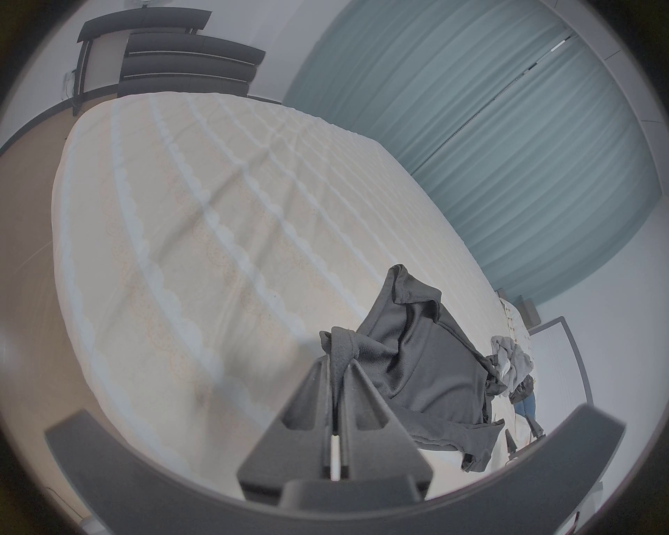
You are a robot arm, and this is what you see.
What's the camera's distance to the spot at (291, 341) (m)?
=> 0.152
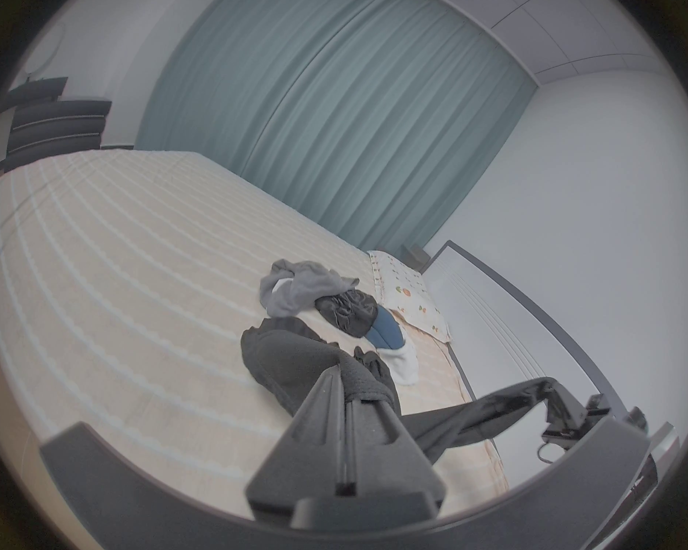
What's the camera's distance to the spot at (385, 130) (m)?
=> 1.221
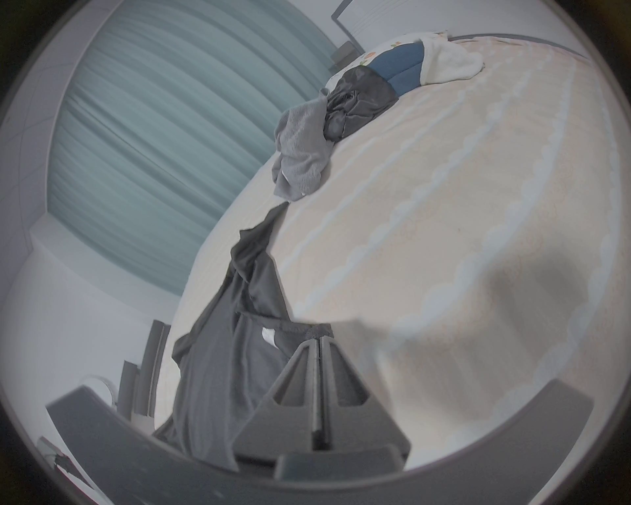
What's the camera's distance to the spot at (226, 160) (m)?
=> 1.202
